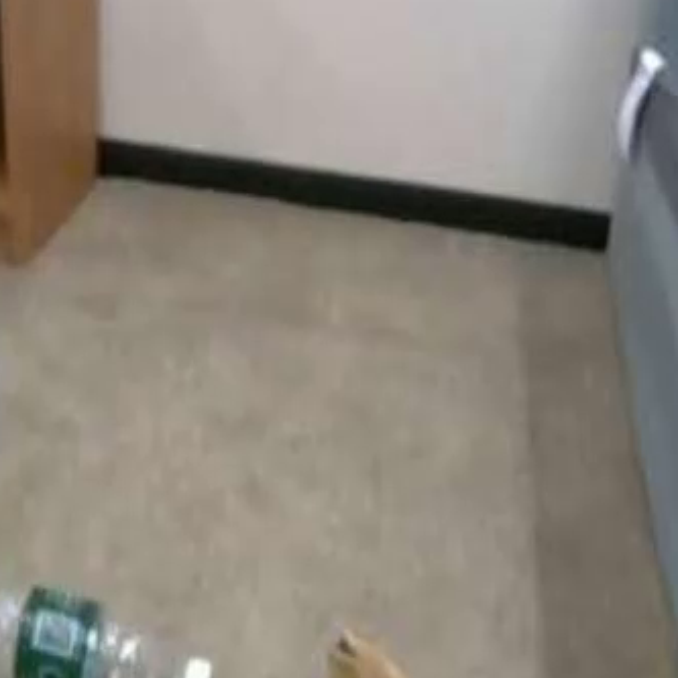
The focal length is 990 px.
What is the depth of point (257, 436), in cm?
108.4
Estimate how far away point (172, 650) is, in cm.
82.6
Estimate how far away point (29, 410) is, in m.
1.081
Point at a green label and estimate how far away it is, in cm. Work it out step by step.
Position in the image: (58, 624)
Opposite edges: (16, 643), (91, 656)
Apparent span = sqrt((91 - 16)^2 + (656 - 643)^2) = 76 px
Actual span: about 5.5 cm
Depth = focal length * actual span / apparent span = 990 * 5.5 / 76 = 71.6 cm
